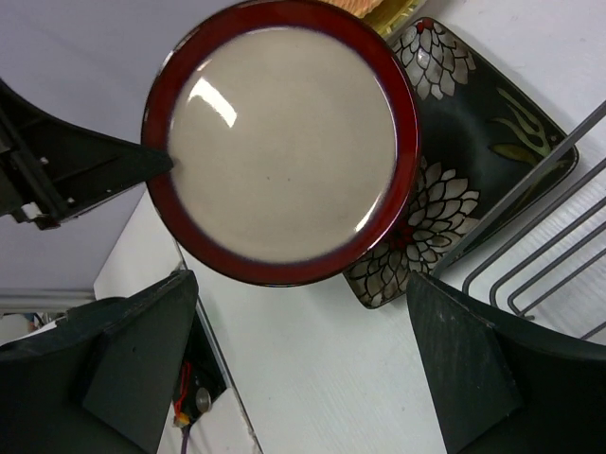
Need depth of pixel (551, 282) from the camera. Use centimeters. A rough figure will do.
25 cm
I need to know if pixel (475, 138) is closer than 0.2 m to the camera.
no
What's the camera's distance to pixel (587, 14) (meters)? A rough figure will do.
0.26 m
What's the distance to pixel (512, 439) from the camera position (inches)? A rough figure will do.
3 in
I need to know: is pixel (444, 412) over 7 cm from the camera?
yes
